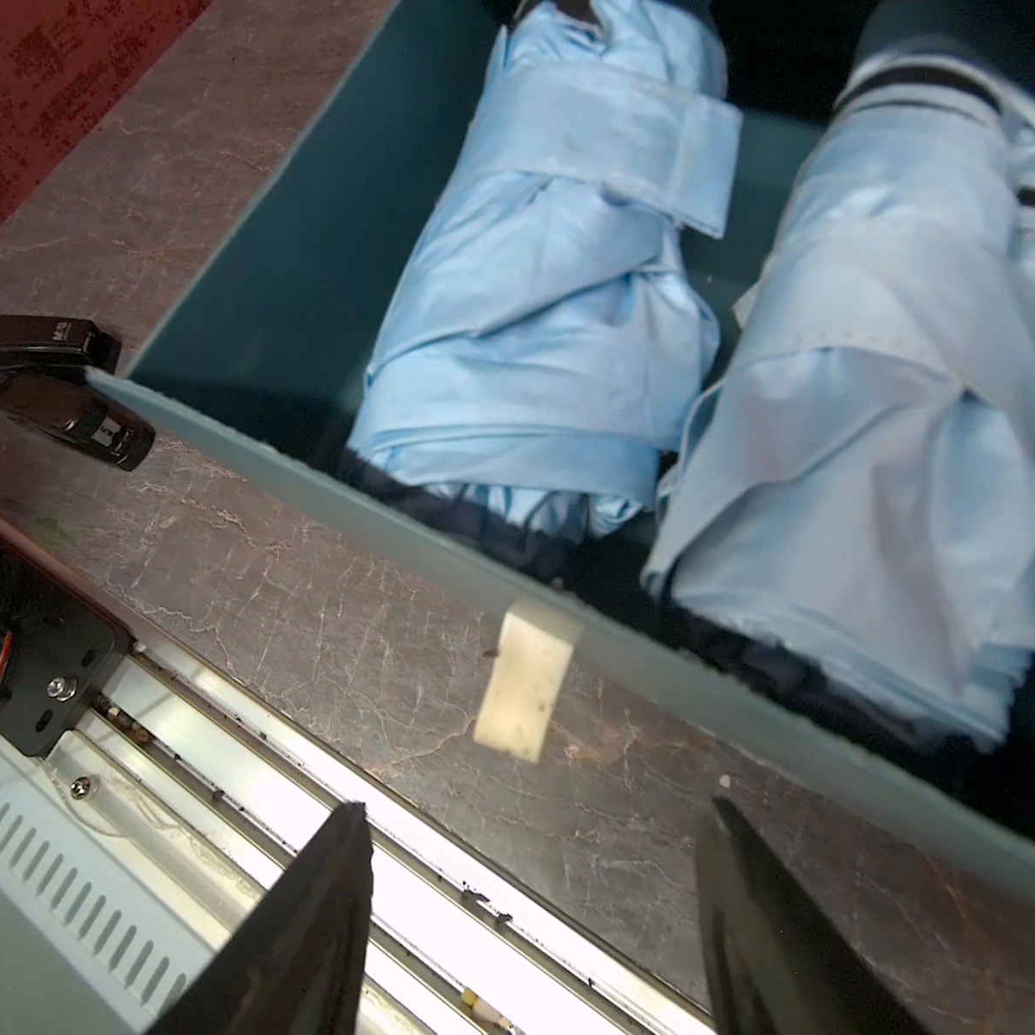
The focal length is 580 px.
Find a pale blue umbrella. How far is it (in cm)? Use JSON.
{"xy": [541, 296], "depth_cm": 10.9}
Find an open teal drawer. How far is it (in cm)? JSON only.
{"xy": [281, 260], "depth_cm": 13.9}
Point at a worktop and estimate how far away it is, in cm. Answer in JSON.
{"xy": [335, 628], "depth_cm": 30.9}
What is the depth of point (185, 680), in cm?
31.3
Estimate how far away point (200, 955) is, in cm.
26.1
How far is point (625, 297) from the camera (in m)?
0.115
